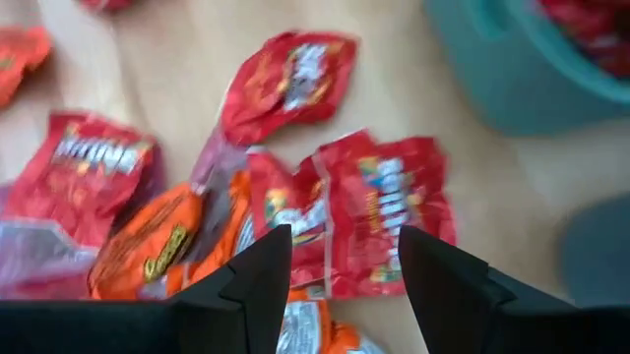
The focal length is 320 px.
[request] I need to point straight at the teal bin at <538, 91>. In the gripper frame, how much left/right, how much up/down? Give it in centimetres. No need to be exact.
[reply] Right by 7 cm, up by 4 cm.
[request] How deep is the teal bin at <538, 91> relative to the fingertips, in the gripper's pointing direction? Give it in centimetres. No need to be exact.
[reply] 3 cm.
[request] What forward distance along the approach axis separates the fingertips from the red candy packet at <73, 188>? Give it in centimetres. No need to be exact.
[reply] 6 cm.
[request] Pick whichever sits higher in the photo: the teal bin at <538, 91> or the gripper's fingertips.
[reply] The teal bin at <538, 91>.
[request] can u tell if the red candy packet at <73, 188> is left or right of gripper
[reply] Left.
